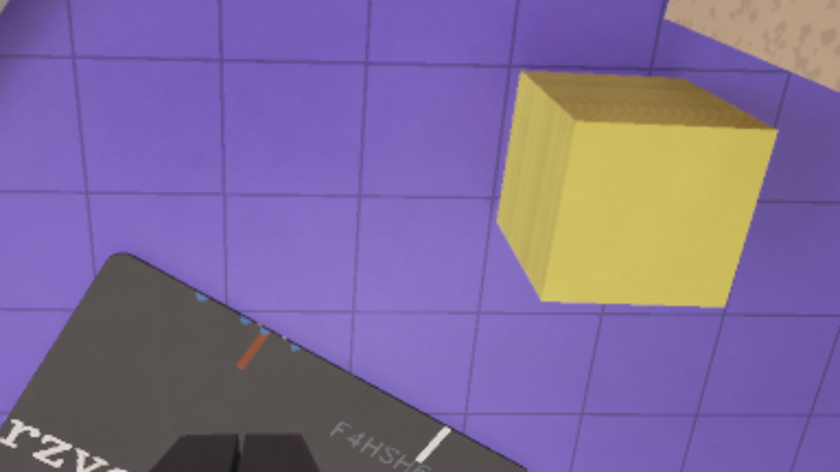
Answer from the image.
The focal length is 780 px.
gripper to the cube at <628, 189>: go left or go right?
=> right
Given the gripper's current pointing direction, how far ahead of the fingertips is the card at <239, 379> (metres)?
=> roughly 0.035 metres
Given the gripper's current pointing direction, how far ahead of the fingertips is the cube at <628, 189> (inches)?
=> roughly 0.7 inches
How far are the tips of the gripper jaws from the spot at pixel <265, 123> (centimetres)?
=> roughly 4.6 centimetres
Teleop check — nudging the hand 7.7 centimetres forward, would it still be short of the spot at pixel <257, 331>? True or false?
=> false
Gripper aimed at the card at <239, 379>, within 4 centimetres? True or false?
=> true
